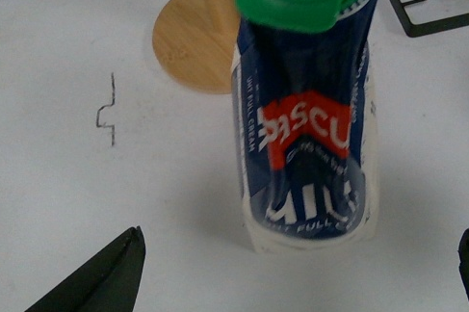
Input: how far left-right is the milk near (302,135) relative to the hand
Output: 0.2 cm to the right
Input: Is the gripper going to be short of the milk near (302,135) even after moving 2 cm in the direction it points? Write 1 for yes and 0 for no.
Output: 0
